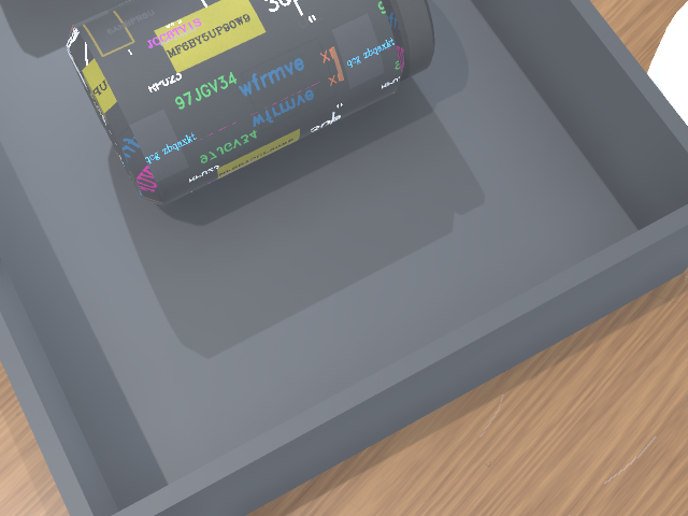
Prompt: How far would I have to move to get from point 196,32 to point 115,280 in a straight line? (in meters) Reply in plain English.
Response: About 0.114 m.

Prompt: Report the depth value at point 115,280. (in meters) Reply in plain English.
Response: Point 115,280 sits about 0.458 m away.

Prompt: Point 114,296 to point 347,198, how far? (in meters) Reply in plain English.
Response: About 0.109 m, straight-line.

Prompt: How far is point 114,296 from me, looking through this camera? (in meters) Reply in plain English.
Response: 0.455 m or so.

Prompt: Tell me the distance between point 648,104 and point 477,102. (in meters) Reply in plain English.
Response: Roughly 0.100 m in a straight line.

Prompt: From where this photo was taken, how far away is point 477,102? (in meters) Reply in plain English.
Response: The depth is 0.490 m.

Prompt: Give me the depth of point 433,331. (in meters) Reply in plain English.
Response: Roughly 0.447 m.

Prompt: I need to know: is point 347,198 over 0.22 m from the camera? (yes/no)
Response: yes

